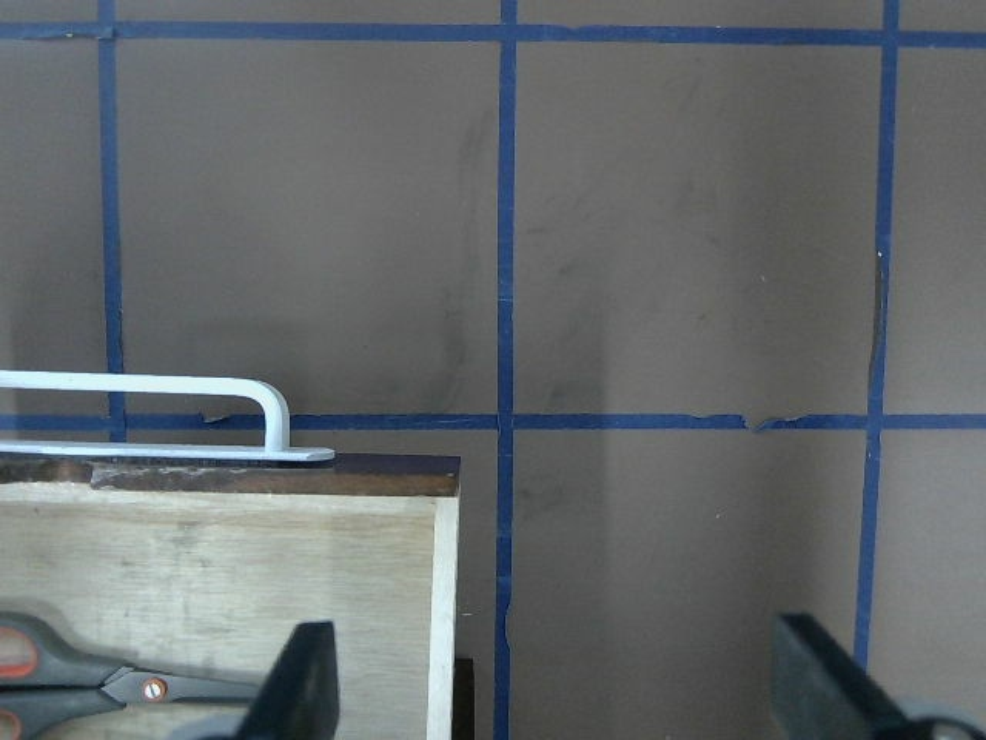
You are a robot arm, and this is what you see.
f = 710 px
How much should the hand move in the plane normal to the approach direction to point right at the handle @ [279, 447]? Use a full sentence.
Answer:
Depth aside, aligning with the handle @ [279, 447] needs a move of 0.105 metres to the left and 0.012 metres up.
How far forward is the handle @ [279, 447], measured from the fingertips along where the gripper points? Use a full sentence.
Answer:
The approach-axis offset between the TCP and the handle @ [279, 447] is 0.147 metres.
